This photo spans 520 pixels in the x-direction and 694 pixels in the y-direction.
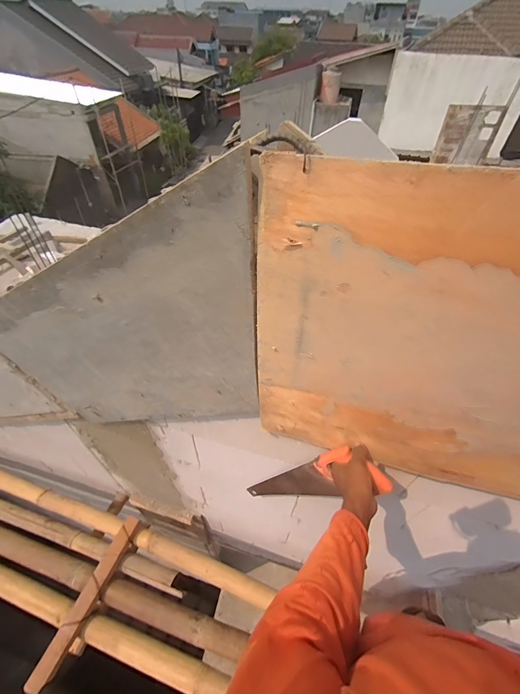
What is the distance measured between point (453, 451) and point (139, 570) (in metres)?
1.195

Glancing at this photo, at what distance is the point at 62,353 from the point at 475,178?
762 mm

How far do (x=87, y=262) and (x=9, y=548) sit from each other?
1.407 metres

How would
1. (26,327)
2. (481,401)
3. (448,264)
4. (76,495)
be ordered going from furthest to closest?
(76,495), (26,327), (481,401), (448,264)

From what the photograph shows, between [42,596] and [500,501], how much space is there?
1.513 m

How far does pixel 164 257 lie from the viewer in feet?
1.349

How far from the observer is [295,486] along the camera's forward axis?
766 millimetres

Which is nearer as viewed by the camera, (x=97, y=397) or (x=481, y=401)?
(x=481, y=401)

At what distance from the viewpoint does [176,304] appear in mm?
468

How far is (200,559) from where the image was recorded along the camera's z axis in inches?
47.04

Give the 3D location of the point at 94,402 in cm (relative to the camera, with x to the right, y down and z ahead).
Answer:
(-43.4, 14.6, 79.9)

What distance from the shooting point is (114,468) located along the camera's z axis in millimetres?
1238

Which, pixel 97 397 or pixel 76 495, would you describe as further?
pixel 76 495

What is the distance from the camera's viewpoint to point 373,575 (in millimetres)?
1423

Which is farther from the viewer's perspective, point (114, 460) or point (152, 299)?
point (114, 460)

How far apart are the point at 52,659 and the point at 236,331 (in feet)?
4.144

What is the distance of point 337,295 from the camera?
1.246ft

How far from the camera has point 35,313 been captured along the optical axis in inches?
23.57

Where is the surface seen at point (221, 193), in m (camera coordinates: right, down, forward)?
(-0.042, -0.168, 0.332)

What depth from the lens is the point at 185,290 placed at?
44.4cm

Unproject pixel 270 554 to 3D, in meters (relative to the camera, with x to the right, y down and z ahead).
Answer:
(0.051, 1.008, 1.476)

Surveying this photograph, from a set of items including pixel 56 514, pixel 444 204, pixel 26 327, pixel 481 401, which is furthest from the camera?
pixel 56 514

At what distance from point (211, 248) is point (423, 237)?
0.788 ft
